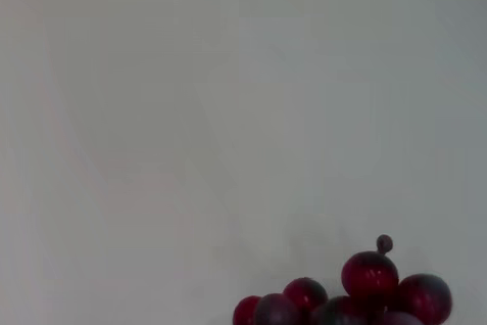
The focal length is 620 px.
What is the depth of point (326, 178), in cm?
29.5
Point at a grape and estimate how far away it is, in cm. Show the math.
Pixel: (424, 296)
Opposite edges: (415, 315), (437, 277)
Size in the image = √((437 - 415)² + (315 - 277)²) = 44 px
Physical size ≈ 1.5 cm
Depth = focal length × physical size / size in the image = 620 × 1.5 / 44 = 21.1 cm
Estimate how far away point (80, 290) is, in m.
0.283
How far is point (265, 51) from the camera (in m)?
0.328
